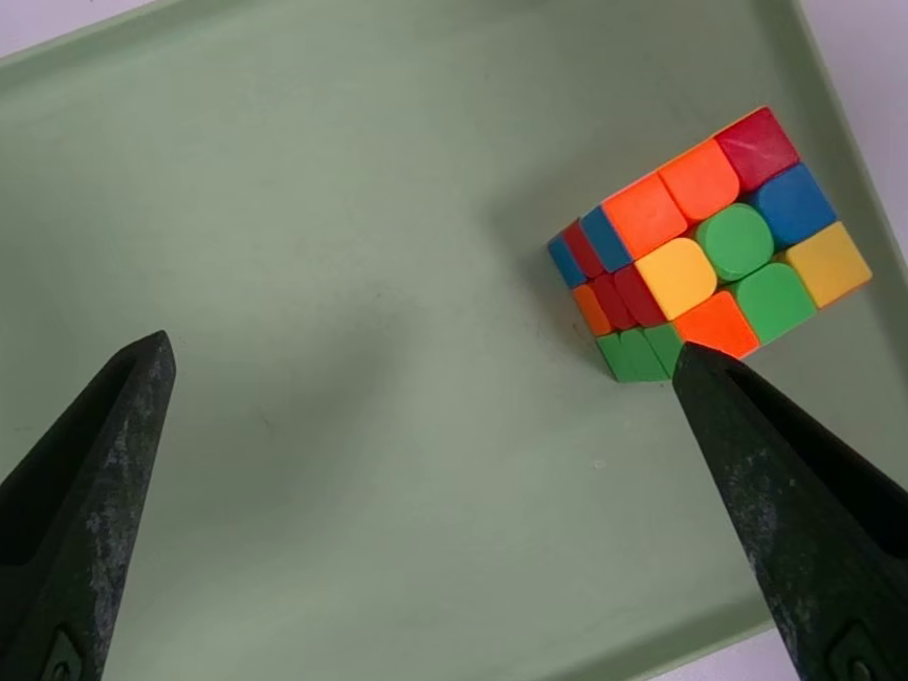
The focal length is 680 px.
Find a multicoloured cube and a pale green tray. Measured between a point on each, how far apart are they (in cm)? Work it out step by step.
Multicoloured cube: at (709, 258), depth ≈ 18.1 cm
Pale green tray: at (275, 176), depth ≈ 23.5 cm
Gap across the image ≈ 13.0 cm
Depth gap = 23.5 - 18.1 = 5.4 cm
Distance = √(gap across the image² + depth gap²) = √(13.0² + 5.4²) = 14.1 cm
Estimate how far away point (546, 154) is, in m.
0.24
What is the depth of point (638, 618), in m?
0.23
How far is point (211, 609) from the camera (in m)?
0.23
